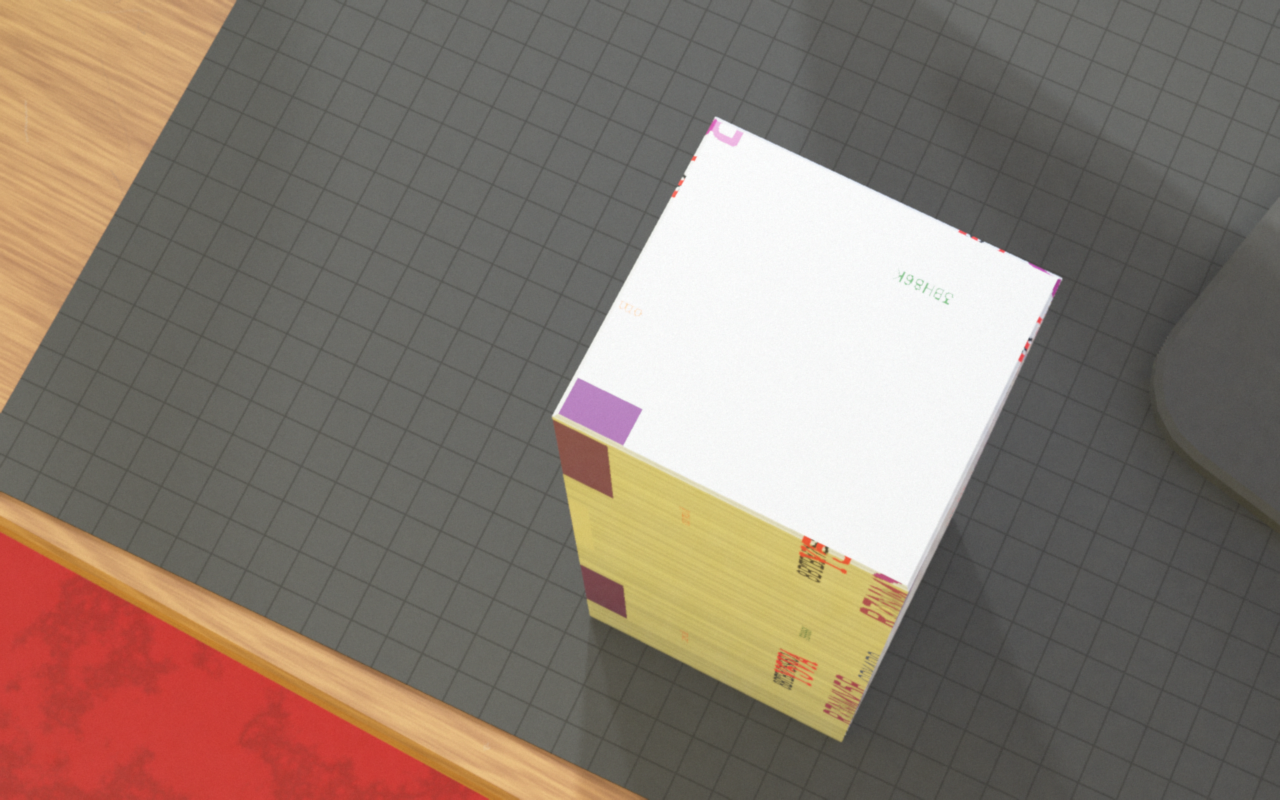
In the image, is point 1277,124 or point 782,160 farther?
point 1277,124

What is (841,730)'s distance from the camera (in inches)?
23.19

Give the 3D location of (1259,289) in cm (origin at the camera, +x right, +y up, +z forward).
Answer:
(16.6, 3.0, 62.8)

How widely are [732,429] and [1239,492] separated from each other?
9.00 inches

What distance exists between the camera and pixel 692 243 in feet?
1.46

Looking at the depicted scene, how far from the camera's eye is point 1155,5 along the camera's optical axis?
0.66 meters

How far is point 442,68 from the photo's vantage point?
662mm

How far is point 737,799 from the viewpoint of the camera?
602 millimetres

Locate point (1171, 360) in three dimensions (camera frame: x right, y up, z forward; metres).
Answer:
(0.141, 0.010, 0.623)

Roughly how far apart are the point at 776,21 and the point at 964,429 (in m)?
0.26

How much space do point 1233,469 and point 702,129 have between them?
17.2 cm

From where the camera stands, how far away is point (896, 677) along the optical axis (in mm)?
610

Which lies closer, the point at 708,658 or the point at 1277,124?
the point at 708,658

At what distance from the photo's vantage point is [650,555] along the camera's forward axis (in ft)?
1.67

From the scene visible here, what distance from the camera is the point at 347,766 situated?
4.731 ft

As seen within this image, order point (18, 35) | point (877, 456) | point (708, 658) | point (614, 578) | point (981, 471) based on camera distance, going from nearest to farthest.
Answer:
point (877, 456)
point (614, 578)
point (708, 658)
point (981, 471)
point (18, 35)

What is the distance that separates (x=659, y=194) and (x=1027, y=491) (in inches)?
5.11
